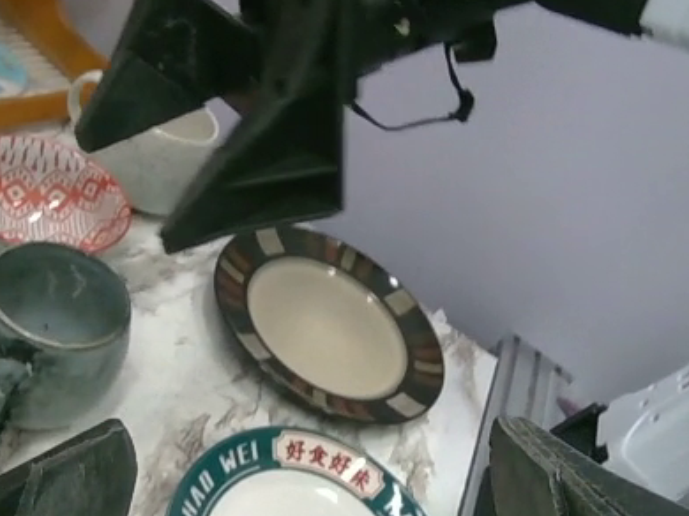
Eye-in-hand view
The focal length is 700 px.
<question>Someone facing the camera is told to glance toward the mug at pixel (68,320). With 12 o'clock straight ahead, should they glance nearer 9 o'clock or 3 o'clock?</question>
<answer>3 o'clock</answer>
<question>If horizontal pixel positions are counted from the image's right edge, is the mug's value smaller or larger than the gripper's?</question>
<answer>Larger</answer>
